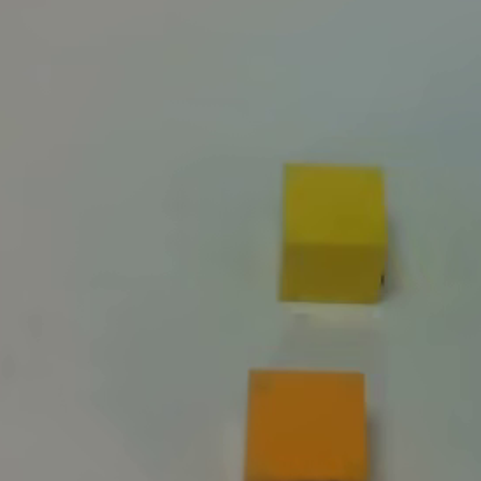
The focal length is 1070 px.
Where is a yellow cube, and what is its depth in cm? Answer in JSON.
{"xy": [332, 232], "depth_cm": 40.4}
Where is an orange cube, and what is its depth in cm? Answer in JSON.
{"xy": [304, 443], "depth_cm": 35.2}
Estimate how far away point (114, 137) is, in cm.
46.8
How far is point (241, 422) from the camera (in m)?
0.392
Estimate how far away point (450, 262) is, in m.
0.455
